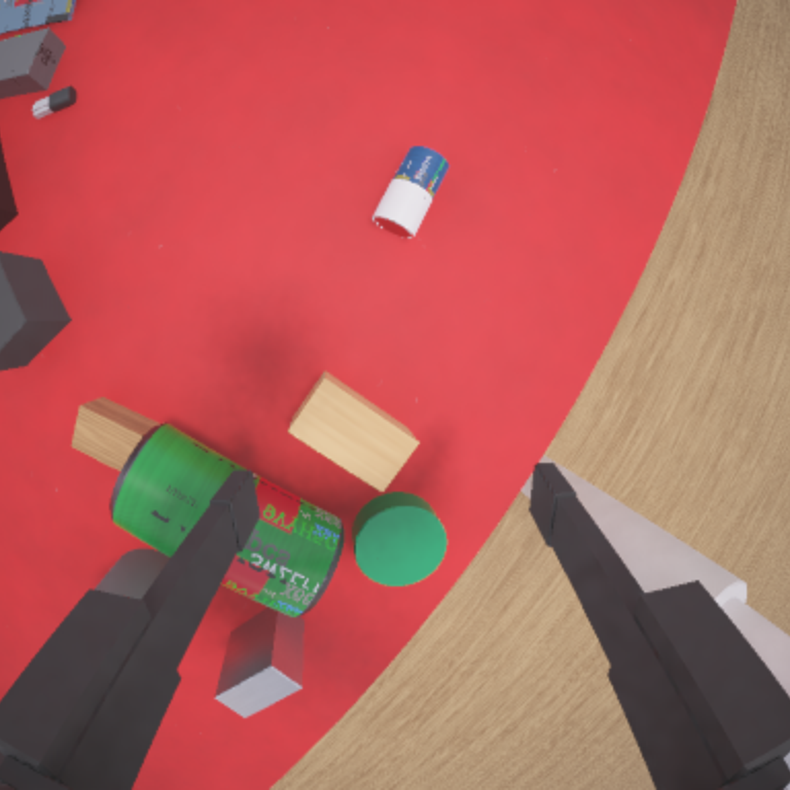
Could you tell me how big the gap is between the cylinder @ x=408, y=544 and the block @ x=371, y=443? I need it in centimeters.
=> 1.7 cm.
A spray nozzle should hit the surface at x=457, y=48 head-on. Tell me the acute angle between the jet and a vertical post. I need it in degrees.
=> 0 deg.
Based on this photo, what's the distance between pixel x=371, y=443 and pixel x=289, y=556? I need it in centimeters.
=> 7.3 cm.
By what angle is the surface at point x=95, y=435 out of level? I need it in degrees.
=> 0 deg.
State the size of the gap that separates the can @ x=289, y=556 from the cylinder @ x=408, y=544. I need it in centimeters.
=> 1.0 cm.
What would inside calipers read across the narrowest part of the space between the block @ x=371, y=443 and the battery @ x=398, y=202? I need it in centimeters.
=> 9.1 cm.
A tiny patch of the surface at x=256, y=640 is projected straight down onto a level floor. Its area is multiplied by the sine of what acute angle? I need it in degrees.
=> 0 deg.
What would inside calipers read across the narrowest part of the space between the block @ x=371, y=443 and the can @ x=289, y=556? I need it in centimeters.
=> 2.9 cm.
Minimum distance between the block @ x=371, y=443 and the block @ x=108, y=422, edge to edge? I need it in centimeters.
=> 8.6 cm.
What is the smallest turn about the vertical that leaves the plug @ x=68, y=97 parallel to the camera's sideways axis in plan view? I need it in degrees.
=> 8 deg.
